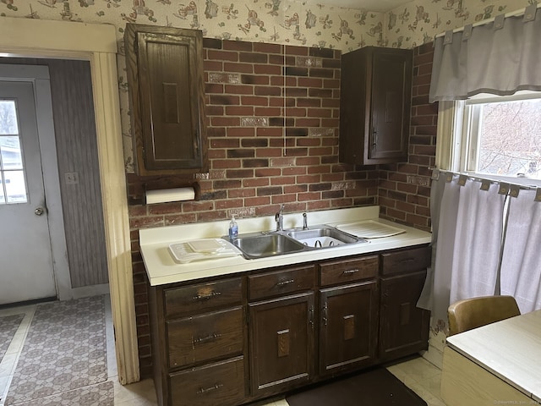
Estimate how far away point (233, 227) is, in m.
2.465
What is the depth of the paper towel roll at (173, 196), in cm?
226.6
